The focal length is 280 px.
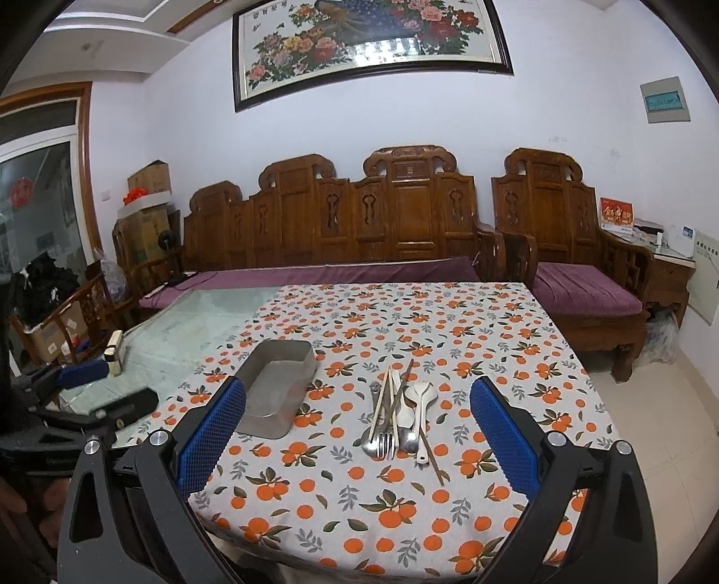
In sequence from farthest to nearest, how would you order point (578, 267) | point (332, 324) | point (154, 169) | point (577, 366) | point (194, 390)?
point (154, 169)
point (578, 267)
point (332, 324)
point (194, 390)
point (577, 366)

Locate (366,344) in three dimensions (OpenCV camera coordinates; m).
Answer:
(0.018, 0.090, 0.600)

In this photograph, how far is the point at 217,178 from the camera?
1707mm

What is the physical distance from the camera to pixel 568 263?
122.0cm

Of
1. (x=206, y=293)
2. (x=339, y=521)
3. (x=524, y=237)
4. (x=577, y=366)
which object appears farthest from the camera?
(x=206, y=293)

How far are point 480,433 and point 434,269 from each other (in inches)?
40.47

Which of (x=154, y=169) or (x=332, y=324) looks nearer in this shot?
(x=332, y=324)

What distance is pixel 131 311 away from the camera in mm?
1507

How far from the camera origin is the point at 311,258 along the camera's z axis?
5.345 ft

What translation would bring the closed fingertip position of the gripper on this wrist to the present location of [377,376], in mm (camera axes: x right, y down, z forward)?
(36, 99, 371)

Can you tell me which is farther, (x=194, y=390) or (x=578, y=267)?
(x=578, y=267)

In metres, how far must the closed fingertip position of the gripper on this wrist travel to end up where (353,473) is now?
0.267

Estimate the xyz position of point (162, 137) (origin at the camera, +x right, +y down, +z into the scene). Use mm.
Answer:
(-1725, -1468, 1651)

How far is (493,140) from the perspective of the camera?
47.79 inches

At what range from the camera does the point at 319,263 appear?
1622mm

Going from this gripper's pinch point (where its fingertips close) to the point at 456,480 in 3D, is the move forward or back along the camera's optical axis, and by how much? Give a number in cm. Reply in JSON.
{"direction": "forward", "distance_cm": 15.4}

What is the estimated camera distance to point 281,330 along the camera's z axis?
699mm

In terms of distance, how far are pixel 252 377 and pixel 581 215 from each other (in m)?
1.752

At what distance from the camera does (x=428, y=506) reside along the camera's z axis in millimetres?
257

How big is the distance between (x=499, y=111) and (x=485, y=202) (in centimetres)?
57.6

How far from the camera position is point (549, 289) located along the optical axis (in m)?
0.894

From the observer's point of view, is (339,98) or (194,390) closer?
(194,390)

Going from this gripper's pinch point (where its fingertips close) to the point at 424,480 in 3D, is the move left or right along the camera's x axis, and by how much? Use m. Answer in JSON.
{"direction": "right", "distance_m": 0.085}

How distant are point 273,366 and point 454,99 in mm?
1593

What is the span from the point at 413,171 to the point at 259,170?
1004mm

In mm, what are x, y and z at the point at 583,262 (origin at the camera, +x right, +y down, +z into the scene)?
(1293, -234, 1185)

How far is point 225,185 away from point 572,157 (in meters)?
2.285
